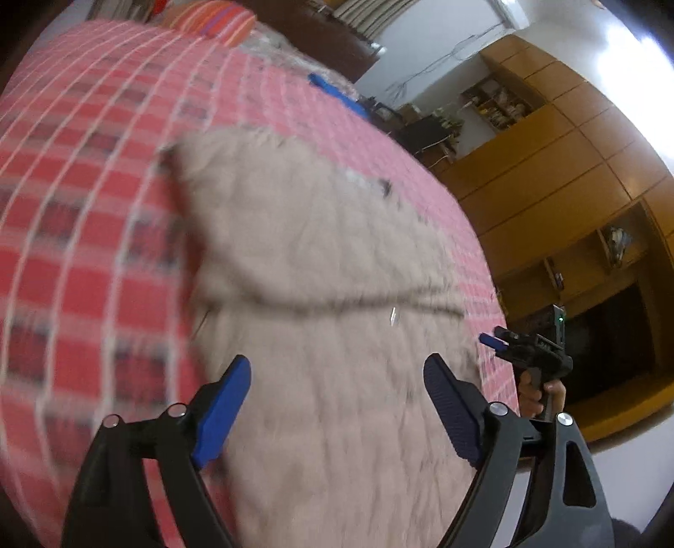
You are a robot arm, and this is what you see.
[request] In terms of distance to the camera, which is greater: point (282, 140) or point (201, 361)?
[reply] point (282, 140)
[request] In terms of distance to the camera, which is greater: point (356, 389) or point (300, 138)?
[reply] point (300, 138)
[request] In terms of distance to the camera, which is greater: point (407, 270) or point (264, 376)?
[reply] point (407, 270)
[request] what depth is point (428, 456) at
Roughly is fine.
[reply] 25 centimetres
